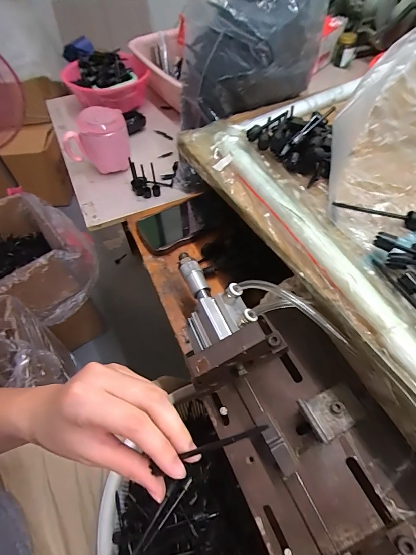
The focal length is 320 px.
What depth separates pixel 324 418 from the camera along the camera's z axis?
29.0 cm

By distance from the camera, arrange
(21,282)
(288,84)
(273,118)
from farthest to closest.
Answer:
(21,282)
(288,84)
(273,118)

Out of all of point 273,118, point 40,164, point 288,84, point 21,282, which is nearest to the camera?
point 273,118

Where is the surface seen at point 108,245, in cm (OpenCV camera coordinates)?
(-47.0, -15.0, 149.3)

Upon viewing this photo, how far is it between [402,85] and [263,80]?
173mm

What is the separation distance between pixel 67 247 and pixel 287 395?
0.762m

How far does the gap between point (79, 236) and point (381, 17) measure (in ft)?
3.394

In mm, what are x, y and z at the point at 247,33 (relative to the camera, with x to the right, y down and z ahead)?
(50, -306, 398)

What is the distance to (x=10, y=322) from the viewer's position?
0.702m

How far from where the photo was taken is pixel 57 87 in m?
1.361

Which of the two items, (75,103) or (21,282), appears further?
(21,282)

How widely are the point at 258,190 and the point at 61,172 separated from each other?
135.6 centimetres

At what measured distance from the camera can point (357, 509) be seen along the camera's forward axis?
0.256 metres

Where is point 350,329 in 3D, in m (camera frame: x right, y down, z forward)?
(0.115, 0.042, 0.255)

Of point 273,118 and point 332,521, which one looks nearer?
point 332,521

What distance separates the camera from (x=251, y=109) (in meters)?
0.460

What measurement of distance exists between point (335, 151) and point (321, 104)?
0.151 m

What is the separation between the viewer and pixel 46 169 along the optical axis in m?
1.422

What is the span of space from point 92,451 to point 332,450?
0.665ft

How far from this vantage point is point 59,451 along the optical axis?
8.52 inches

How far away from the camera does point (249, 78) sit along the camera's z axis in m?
0.426

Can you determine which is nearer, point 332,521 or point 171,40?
point 332,521

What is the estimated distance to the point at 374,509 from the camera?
255 millimetres
